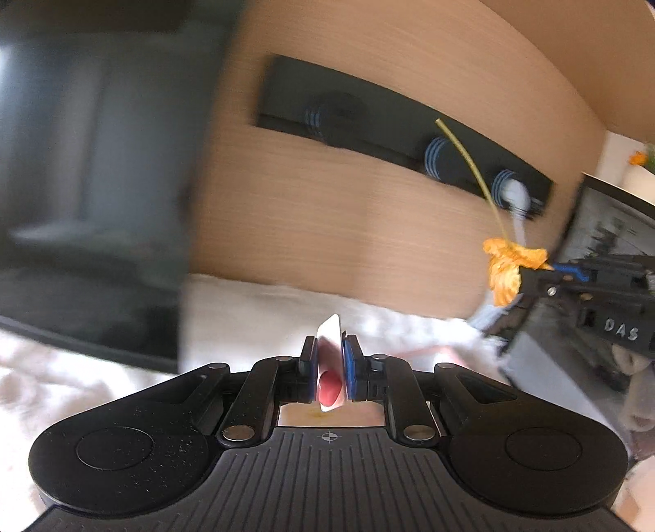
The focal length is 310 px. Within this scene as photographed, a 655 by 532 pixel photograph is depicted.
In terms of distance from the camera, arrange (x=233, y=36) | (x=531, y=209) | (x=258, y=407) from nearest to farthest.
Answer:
(x=258, y=407) < (x=233, y=36) < (x=531, y=209)

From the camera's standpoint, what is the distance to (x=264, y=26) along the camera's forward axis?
0.25m

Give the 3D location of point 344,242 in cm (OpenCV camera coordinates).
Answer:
(2.2, -3.6, 40.0)

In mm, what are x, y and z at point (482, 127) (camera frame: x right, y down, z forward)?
(213, -197, 352)

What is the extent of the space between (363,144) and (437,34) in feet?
0.60

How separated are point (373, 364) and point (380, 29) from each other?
35.7 cm

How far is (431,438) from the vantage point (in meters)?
0.06

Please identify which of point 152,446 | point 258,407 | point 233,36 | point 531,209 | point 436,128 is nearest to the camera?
point 152,446

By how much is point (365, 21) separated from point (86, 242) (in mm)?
360

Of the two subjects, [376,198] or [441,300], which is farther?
[441,300]

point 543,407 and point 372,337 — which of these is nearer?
point 543,407

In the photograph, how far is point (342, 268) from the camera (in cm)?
41.7

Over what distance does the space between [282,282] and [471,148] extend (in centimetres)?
31.1

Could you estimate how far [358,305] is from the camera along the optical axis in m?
0.45

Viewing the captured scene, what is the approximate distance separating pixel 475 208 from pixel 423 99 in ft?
0.62

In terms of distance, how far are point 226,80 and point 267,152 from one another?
0.10m

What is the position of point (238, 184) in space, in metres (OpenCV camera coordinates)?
(-0.102, -0.097, 0.328)

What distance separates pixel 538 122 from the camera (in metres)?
0.36

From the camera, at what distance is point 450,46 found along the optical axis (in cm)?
29.0

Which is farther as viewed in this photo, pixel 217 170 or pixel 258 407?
pixel 217 170

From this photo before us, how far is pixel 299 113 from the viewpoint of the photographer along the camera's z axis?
0.29 metres

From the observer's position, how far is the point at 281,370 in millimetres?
100

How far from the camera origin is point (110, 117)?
0.507 ft
